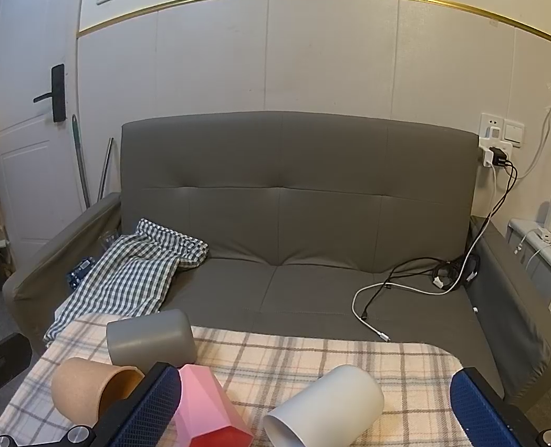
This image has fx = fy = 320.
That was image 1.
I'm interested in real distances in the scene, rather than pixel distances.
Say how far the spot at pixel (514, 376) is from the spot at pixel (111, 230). That's roughly 127.8 cm.
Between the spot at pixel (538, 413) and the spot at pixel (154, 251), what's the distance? It comes to 135.9 cm.
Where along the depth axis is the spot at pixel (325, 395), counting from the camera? It's about 25.0 cm away.
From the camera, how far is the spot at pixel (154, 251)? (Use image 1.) I'd estimate 94.6 cm.
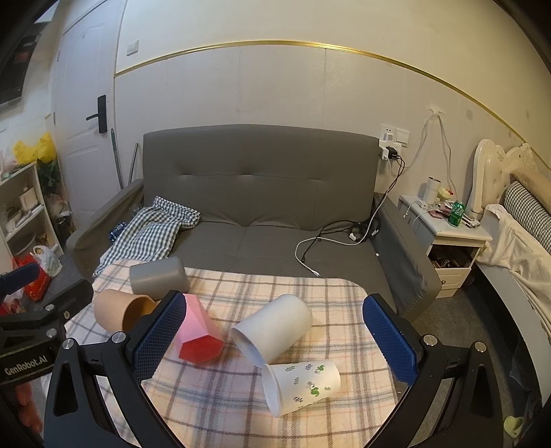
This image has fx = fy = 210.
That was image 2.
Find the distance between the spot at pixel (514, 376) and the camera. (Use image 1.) The spot at pixel (514, 376) sits about 49.3 cm away.
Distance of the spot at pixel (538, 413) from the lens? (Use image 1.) That's 65.2 cm.
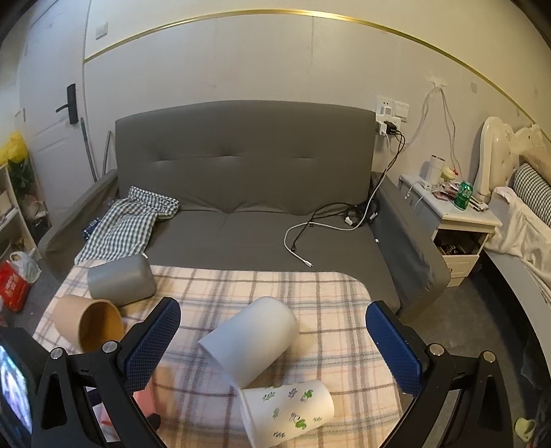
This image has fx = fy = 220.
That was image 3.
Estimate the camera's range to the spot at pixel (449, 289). Looks like 93.8 cm.
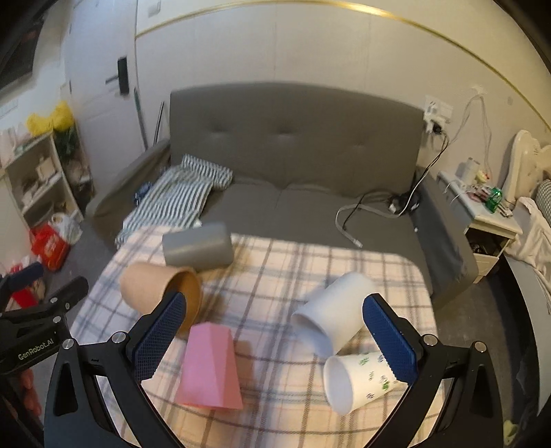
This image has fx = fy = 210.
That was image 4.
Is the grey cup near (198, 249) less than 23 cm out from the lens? no
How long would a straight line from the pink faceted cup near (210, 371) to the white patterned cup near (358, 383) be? Approximately 14.0 cm.
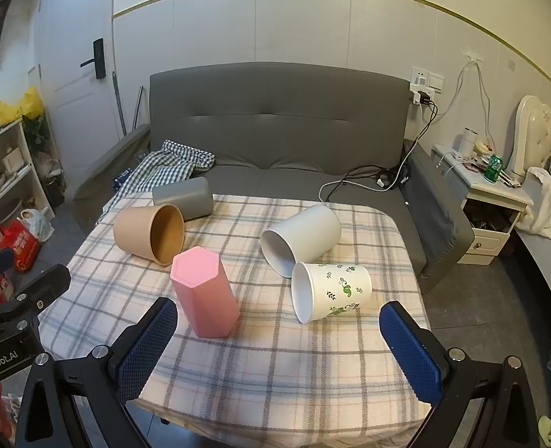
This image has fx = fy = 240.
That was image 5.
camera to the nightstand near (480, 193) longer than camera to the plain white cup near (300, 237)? yes
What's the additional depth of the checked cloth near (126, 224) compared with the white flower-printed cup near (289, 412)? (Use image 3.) Around 56.8 cm, I think.
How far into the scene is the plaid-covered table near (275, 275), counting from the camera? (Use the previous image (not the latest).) The camera is 32.9 cm from the plaid-covered table near (275, 275).
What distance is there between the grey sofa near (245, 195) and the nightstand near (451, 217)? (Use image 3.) Estimated: 82.6 cm.
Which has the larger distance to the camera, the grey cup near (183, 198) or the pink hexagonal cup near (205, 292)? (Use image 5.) It's the grey cup.
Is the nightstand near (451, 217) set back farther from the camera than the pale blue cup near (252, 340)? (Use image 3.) yes
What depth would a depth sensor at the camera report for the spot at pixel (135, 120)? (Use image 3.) Its depth is about 77.0 cm.
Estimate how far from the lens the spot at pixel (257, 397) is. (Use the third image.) I'd estimate 15.1 cm.
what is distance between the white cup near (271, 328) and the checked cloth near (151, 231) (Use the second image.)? roughly 75.1 cm
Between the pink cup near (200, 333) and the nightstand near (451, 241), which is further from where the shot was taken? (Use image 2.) The nightstand is more distant.
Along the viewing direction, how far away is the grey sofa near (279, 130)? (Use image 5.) Approximately 94.3 cm.
